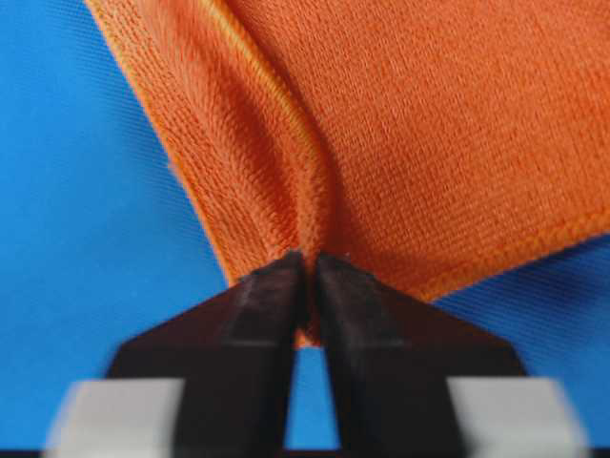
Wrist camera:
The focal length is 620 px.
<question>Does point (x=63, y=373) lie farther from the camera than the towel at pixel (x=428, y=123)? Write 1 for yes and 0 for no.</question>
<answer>1</answer>
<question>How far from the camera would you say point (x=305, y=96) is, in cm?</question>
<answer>The camera is 16.7 cm from point (x=305, y=96).</answer>
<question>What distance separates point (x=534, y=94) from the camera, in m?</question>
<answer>0.151 m, roughly.</answer>
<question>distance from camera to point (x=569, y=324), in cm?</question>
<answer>The camera is 15.5 cm from point (x=569, y=324).</answer>
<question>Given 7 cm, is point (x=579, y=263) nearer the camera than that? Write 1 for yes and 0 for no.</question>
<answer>0</answer>
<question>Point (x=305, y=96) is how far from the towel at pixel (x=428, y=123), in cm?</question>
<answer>Approximately 3.4 cm.</answer>
